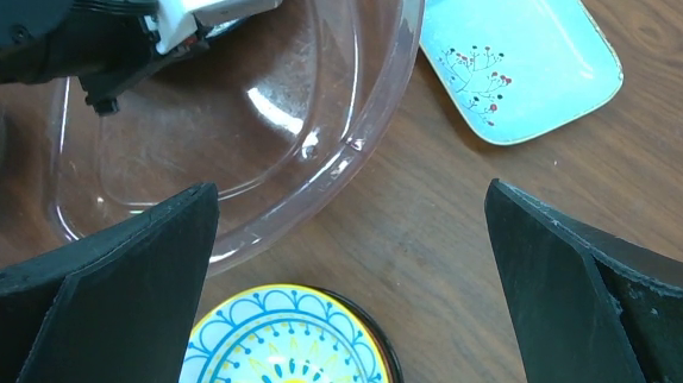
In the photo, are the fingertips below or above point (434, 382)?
Above.
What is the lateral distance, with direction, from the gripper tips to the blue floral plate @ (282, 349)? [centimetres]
4.1 cm to the left.
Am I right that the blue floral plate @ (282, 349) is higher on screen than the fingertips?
No.
